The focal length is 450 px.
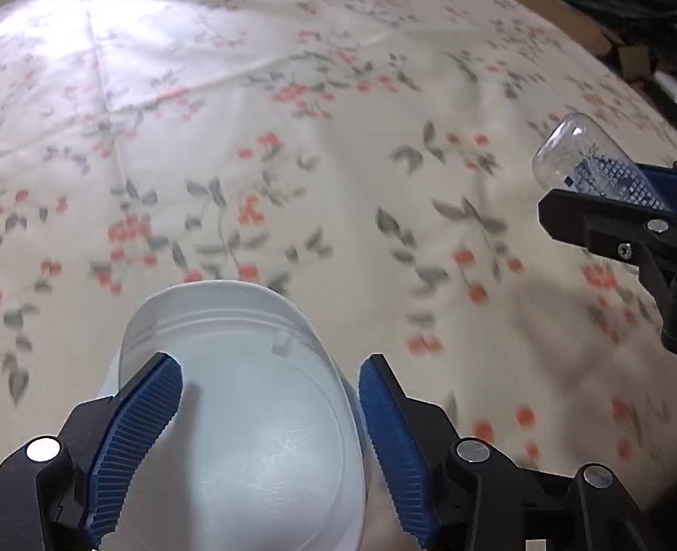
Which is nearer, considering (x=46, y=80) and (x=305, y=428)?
(x=305, y=428)

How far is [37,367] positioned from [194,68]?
10.70 inches

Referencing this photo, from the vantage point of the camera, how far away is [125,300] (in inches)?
8.07

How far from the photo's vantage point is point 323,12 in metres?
0.400

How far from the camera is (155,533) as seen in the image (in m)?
0.096

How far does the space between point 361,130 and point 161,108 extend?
0.149m

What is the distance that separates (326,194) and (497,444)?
0.530 ft

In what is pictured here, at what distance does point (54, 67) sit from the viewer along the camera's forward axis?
0.345m

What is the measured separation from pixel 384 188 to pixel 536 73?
0.801 feet

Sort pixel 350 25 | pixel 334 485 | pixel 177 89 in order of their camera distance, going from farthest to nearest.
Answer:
1. pixel 350 25
2. pixel 177 89
3. pixel 334 485

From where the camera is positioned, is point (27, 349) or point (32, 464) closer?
point (32, 464)

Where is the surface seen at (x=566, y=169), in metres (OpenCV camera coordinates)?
(0.081, -0.035, 0.140)

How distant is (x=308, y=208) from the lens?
0.247m

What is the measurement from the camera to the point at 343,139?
0.934ft

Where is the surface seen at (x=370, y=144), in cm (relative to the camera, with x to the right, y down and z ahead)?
(2.2, -8.5, 28.3)

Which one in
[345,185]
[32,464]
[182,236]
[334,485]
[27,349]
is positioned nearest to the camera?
[32,464]

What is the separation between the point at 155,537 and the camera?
0.312ft

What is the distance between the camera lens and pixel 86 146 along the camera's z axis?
10.75 inches

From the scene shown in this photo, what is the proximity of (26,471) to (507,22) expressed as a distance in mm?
576

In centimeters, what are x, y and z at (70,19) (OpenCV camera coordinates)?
(-32.0, -32.3, 41.7)

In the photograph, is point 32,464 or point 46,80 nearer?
point 32,464

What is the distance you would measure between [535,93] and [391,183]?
19.8 centimetres

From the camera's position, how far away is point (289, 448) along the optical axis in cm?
11.2
